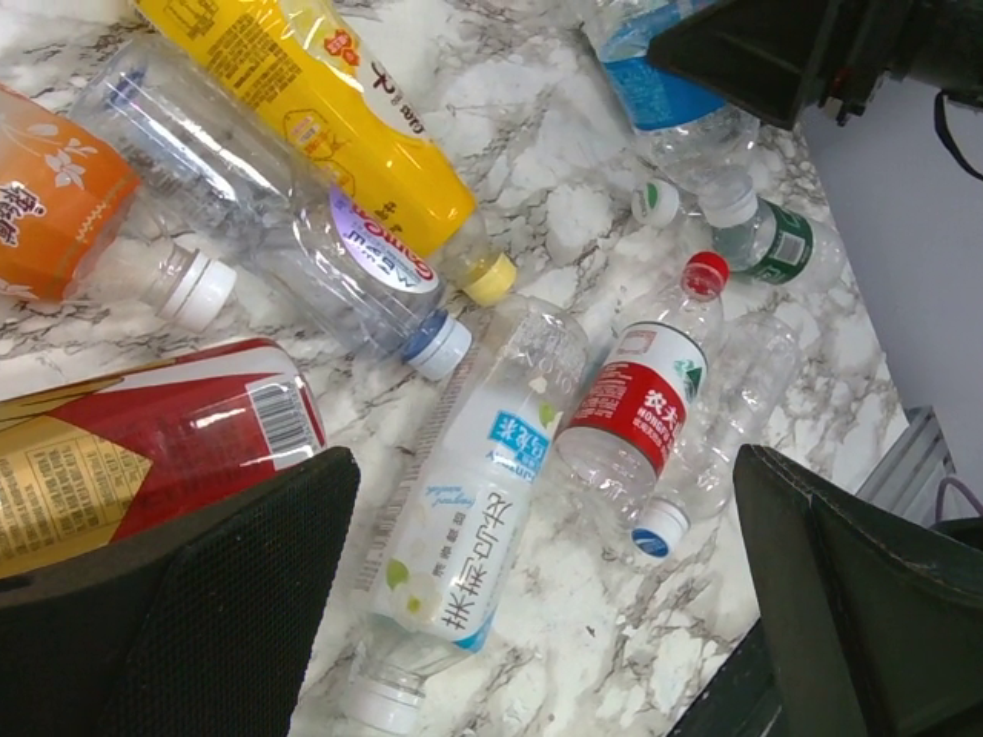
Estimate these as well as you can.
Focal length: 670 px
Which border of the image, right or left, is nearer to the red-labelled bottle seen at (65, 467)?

Left

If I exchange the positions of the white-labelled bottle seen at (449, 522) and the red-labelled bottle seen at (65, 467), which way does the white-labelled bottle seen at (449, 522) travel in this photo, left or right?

Left

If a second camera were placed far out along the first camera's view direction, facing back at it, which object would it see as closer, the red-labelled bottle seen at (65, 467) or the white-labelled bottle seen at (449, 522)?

The white-labelled bottle

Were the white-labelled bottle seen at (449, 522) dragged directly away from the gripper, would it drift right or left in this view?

Left

